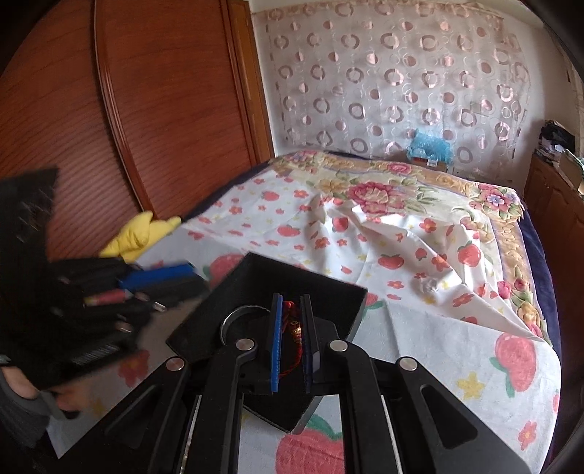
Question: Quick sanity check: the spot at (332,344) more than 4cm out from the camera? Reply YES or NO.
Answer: YES.

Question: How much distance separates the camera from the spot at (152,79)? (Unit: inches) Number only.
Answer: 22.3

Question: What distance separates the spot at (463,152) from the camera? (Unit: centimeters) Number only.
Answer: 128.2

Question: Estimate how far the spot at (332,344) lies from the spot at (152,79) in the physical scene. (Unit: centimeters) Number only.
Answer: 101.2

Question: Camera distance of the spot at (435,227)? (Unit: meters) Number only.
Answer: 0.688

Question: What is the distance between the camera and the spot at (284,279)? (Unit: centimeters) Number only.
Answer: 21.7

